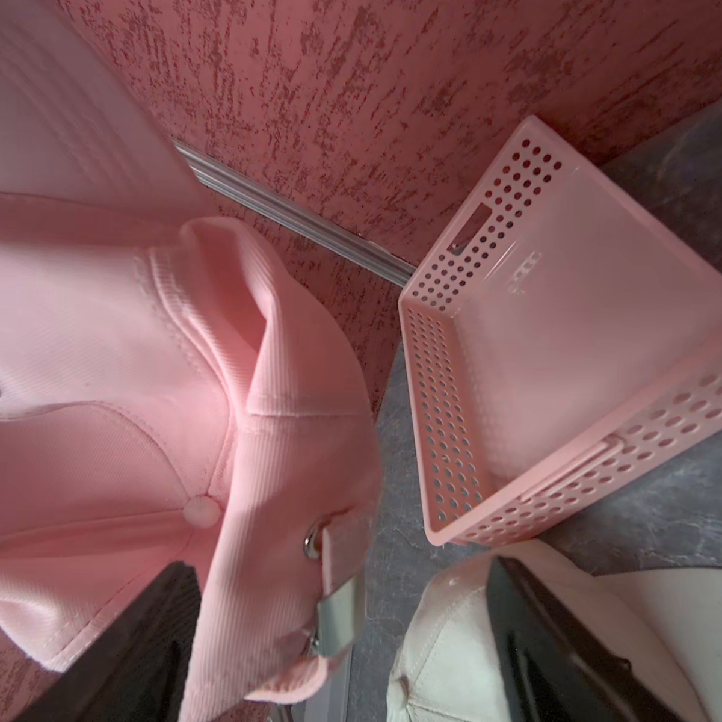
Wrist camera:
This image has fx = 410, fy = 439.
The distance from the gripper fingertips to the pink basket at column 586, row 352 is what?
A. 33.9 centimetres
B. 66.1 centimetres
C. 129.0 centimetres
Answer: A
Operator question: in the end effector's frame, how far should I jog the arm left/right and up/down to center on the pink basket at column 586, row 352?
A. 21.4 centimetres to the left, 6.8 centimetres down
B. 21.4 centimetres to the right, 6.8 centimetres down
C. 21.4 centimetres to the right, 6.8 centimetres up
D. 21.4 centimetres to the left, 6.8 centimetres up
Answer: B
